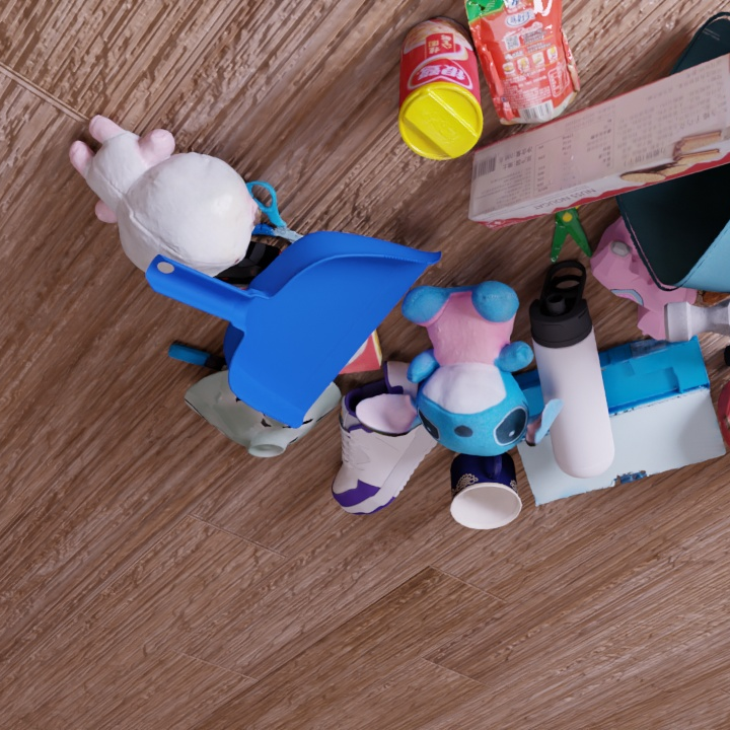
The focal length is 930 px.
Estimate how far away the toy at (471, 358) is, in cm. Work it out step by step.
Edges: (355, 406), (562, 406)
Actual span parallel to the image plane ≈ 21.6 cm
Span in pixels = 562 − 355 = 207 px
Distance = focal length × actual span / span in pixels = 930 × 21.6 / 207 = 97.0 cm
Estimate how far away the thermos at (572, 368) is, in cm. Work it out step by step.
Edges: (551, 264), (587, 478)
Actual span parallel to the image plane ≈ 23.6 cm
Span in pixels = √((587 − 551)² + (478 − 264)²) = 217 px
Distance = focal length × actual span / span in pixels = 930 × 23.6 / 217 = 101.1 cm
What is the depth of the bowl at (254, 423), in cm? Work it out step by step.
Edges: (186, 391), (334, 408)
Actual span parallel to the image plane ≈ 16.8 cm
Span in pixels = √((334 − 186)² + (408 − 391)²) = 149 px
Distance = focal length × actual span / span in pixels = 930 × 16.8 / 149 = 104.9 cm
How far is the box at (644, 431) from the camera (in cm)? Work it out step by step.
Edges: (518, 450), (712, 398)
Actual span parallel to the image plane ≈ 23.9 cm
Span in pixels = √((712 − 518)² + (450 − 398)²) = 201 px
Distance = focal length × actual span / span in pixels = 930 × 23.9 / 201 = 110.6 cm
